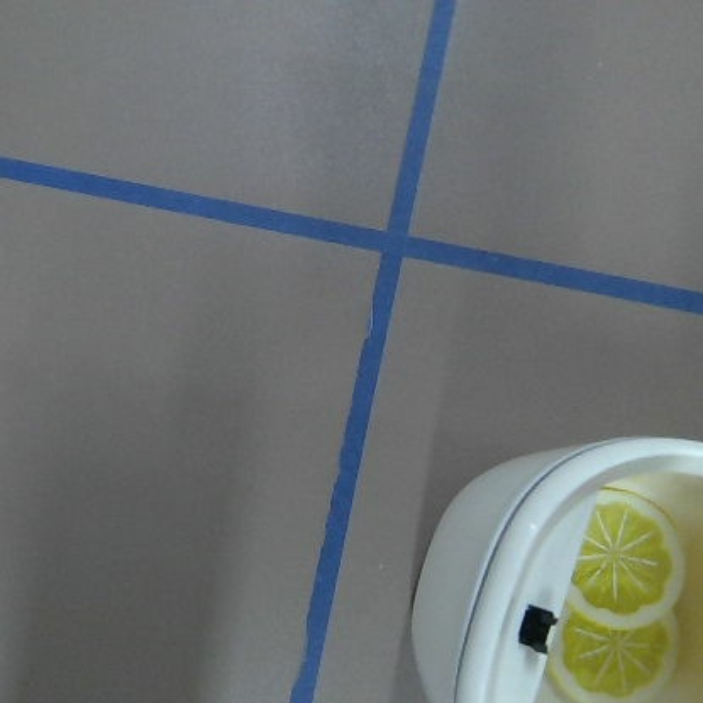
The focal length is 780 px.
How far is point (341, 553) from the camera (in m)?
0.359
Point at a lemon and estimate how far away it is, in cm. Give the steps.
Location: (631, 563)
Edges: (612, 628), (651, 503)
Size in pixels = √((651 − 612)² + (628 − 503)²) = 131 px
Physical size ≈ 5.6 cm
Depth = focal length × physical size ÷ size in pixels = 780 × 5.6 ÷ 131 = 33.3 cm
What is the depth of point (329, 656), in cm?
35.6
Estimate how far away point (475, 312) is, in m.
0.365
